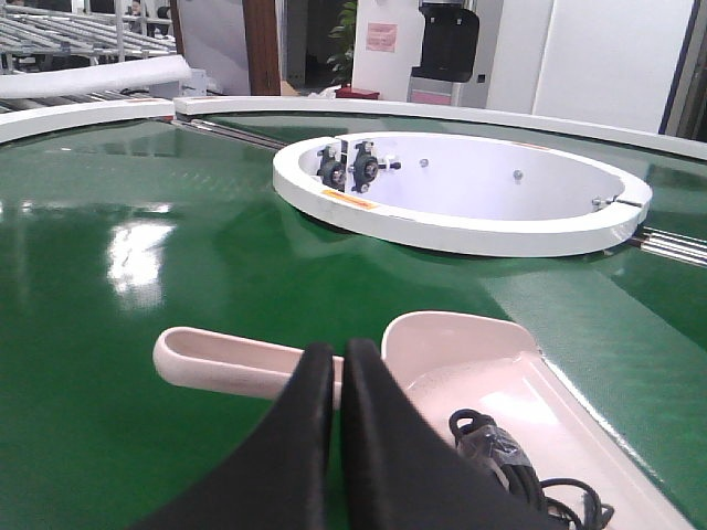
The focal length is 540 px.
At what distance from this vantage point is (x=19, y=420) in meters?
0.336

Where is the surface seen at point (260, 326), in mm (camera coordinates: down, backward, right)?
(72, -463, -68)

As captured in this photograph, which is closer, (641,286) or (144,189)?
(641,286)

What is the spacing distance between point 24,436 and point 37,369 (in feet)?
0.228

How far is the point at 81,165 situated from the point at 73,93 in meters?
0.870

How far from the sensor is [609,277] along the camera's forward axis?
0.613 metres

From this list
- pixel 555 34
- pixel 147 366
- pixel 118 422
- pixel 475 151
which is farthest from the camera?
pixel 555 34

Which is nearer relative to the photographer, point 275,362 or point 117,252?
point 275,362

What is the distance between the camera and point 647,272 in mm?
638

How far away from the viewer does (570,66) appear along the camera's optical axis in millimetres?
3613

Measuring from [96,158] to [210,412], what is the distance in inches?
27.76

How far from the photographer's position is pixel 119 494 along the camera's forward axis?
292mm

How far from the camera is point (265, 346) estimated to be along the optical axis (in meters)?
0.287

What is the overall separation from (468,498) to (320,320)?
16.27 inches

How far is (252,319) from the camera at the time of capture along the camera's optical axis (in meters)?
0.472

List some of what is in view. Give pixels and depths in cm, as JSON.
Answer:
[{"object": "dustpan", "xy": [464, 353], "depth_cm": 42.3}]

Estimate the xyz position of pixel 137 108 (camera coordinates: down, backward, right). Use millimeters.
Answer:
(-311, -1282, -474)

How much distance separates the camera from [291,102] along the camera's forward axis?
158.6cm
